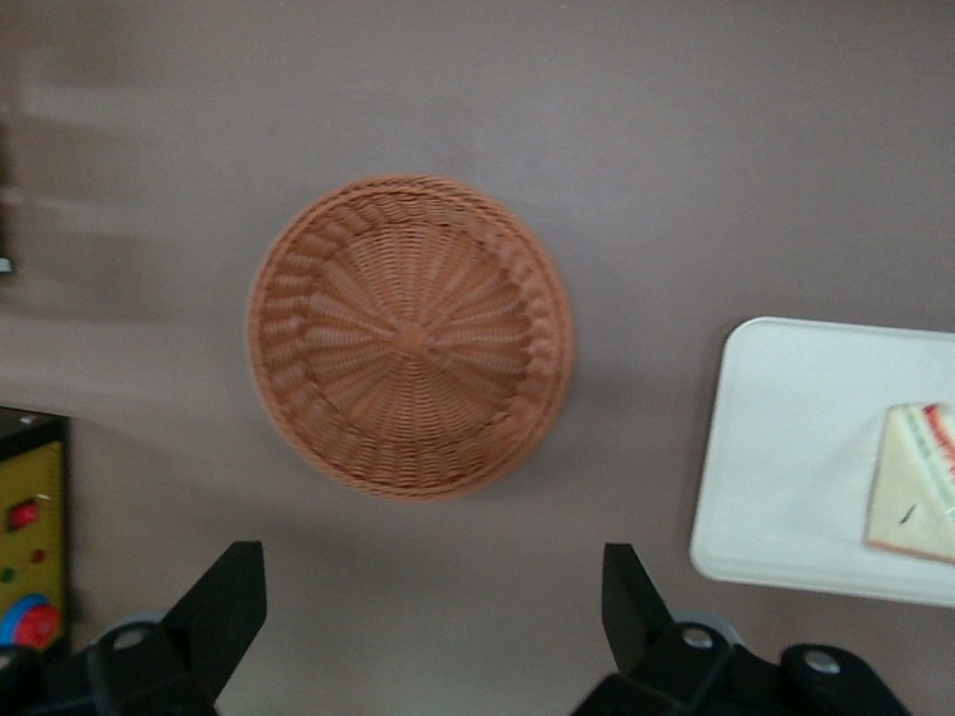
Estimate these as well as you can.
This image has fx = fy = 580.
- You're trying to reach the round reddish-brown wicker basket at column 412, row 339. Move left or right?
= left
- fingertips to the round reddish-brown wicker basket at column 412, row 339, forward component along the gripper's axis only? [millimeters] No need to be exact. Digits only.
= 400
